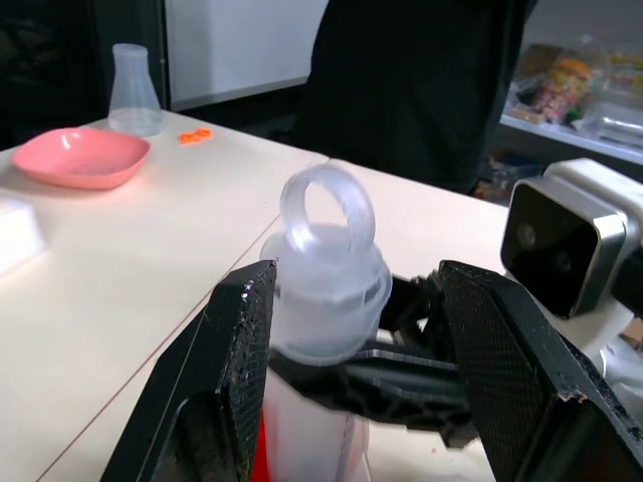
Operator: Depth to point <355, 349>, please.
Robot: 0.103 meters
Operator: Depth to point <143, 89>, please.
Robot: 0.627 meters
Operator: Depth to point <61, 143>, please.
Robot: 0.529 meters
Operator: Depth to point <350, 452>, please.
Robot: 0.166 meters
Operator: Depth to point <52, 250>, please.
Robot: 0.392 meters
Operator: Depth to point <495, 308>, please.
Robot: 0.074 meters
